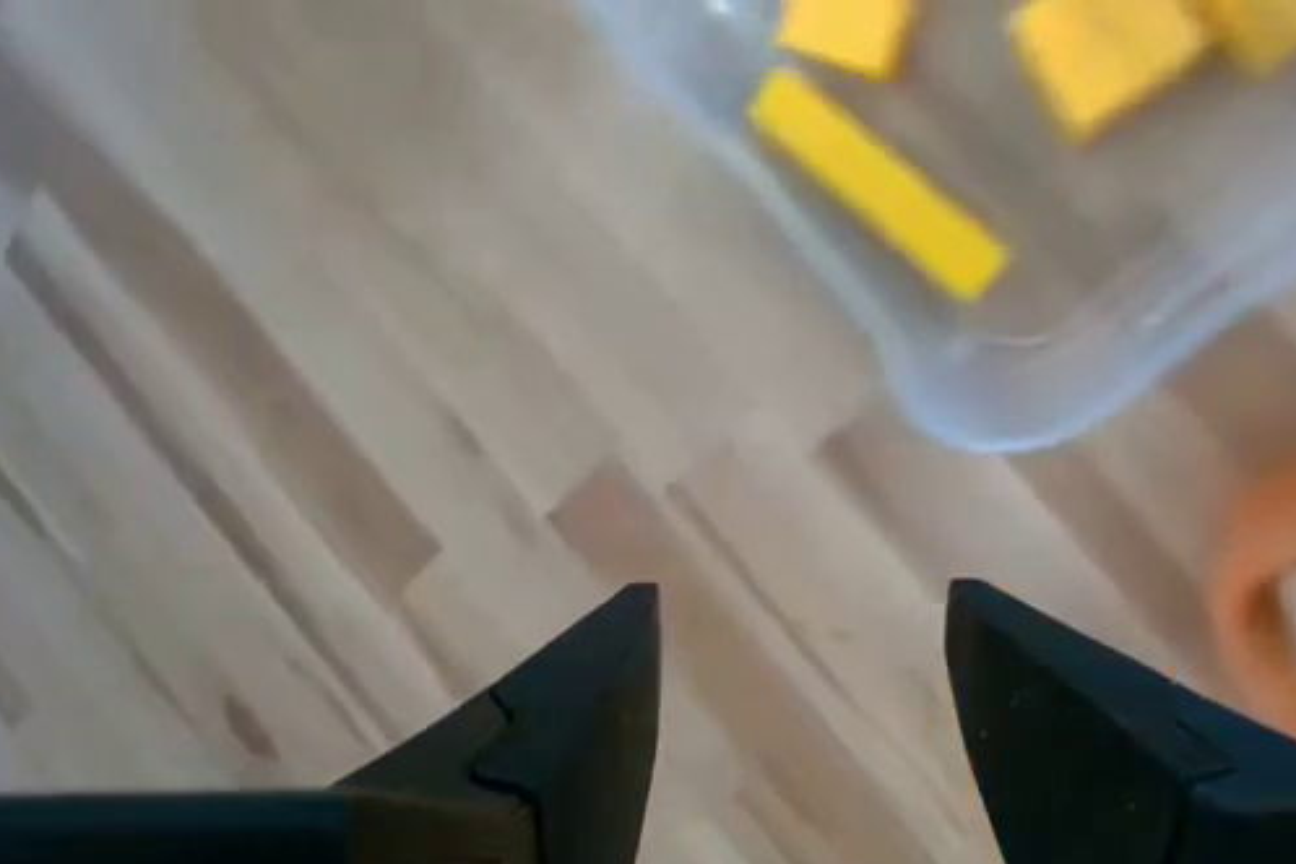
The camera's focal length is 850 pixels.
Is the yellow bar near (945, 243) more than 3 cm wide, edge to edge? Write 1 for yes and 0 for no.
0
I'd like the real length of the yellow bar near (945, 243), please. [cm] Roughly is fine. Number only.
8
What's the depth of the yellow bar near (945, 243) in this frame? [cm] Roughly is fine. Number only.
21
